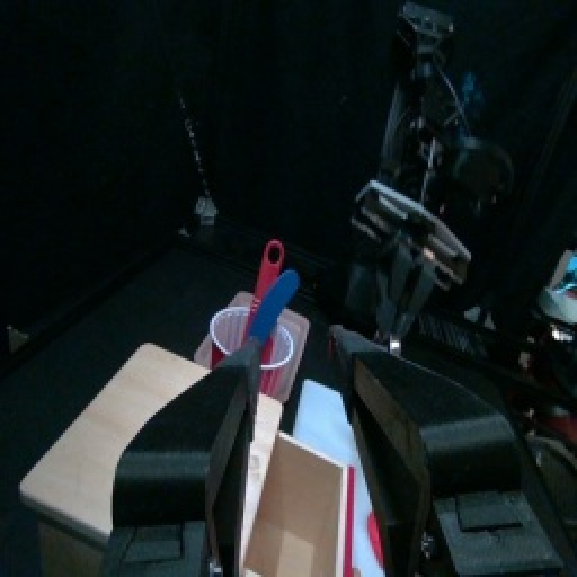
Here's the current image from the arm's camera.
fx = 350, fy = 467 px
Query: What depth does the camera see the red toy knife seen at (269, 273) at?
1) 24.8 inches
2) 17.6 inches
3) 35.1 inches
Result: 2)
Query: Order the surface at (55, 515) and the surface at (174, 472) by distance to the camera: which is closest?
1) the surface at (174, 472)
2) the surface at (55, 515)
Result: 1)
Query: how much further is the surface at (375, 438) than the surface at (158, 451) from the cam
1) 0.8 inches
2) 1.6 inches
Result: 2)
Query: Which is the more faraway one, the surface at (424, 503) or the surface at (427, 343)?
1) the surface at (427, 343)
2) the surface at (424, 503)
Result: 1)
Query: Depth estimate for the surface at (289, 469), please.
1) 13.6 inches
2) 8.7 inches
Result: 1)
